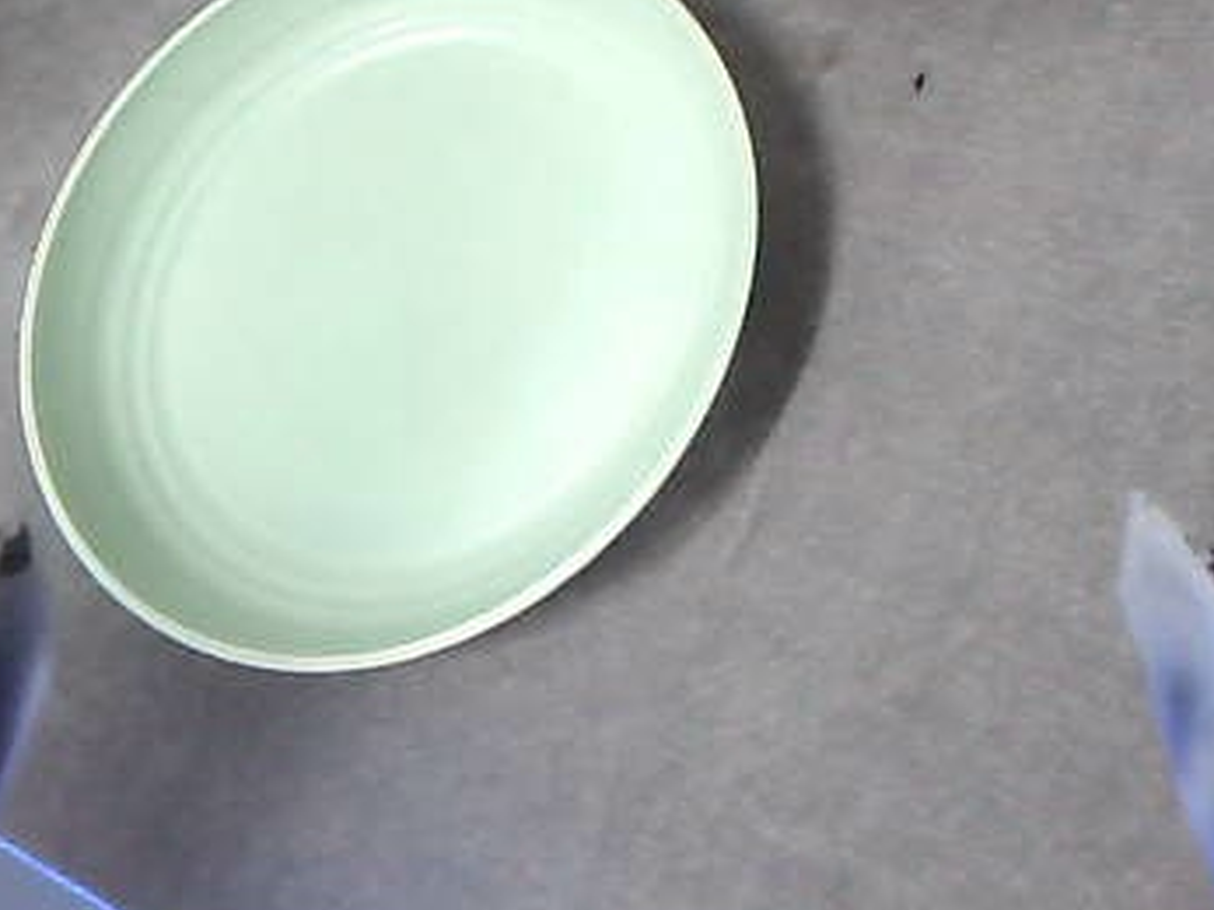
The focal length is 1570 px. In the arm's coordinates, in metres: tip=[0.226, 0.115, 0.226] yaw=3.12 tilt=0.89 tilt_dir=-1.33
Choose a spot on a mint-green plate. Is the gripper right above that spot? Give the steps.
Mint-green plate: at (393, 288)
Spot straight below the gripper: (915, 879)
Offset right in the picture ≈ -0.121 m
Offset up in the picture ≈ 0.144 m
Picture right, in the arm's axes = (cos(yaw), sin(yaw)) = (cos(3.12), sin(3.12)) = (-1.000, 0.022)
Picture up, in the arm's axes = (-sin(yaw), cos(yaw)) = (-0.022, -1.000)
Move = offset right · picture right + offset up · picture up = -0.121 · (-1.000, 0.022) + 0.144 · (-0.022, -1.000) = (0.118, -0.147) m
Target = tip + move = (0.226, 0.115) + (0.118, -0.147) = (0.344, -0.032) m
Distance to move = √(0.118² + (-0.147)²) = 0.189 m
Lined up (within 0.02 m)? 0.189 ≥ 0.02, so no
